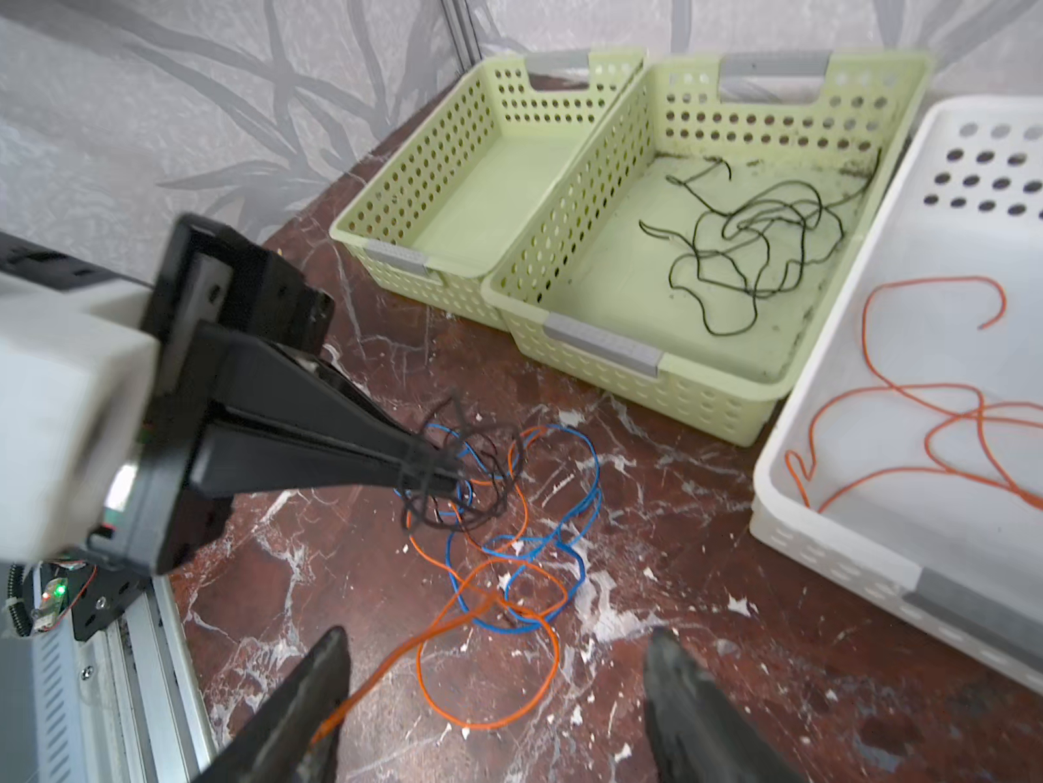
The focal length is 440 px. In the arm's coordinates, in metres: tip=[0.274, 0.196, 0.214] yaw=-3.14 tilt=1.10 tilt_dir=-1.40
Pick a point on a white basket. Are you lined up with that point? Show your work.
White basket: at (1009, 580)
Spot straight below the gripper: (602, 697)
Offset right in the image ≈ 0.211 m
Offset up in the image ≈ 0.046 m
Image right, in the arm's axes = (cos(yaw), sin(yaw)) = (cos(-3.14), sin(-3.14)) = (-1.000, -0.002)
Image up, in the arm's axes = (-sin(yaw), cos(yaw)) = (0.002, -1.000)
Move = offset right × image right + offset up × image up = 0.211 × (-1.000, -0.002) + 0.046 × (0.002, -1.000) = (-0.211, -0.046) m
New position = tip + move = (0.274, 0.196) + (-0.211, -0.046) = (0.063, 0.150) m
Distance to move = √((-0.211)² + (-0.046)²) = 0.216 m
Lined up (within 0.02 m)? 0.216 ≥ 0.02, so no
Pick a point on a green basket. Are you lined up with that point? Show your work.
Green basket: at (592, 308)
Spot straight below the gripper: (602, 697)
Offset right in the image ≈ 0.028 m, ignoring height (the point only appears left of the landing spot because of the viewpoint)
Offset up in the image ≈ 0.271 m
Image right, in the arm's axes = (cos(yaw), sin(yaw)) = (cos(-3.14), sin(-3.14)) = (-1.000, -0.002)
Image up, in the arm's axes = (-sin(yaw), cos(yaw)) = (0.002, -1.000)
Move = offset right × image right + offset up × image up = 0.028 × (-1.000, -0.002) + 0.271 × (0.002, -1.000) = (-0.027, -0.271) m
New position = tip + move = (0.274, 0.196) + (-0.027, -0.271) = (0.247, -0.075) m
Distance to move = √((-0.027)² + (-0.271)²) = 0.272 m
Lined up (within 0.02 m)? 0.272 ≥ 0.02, so no
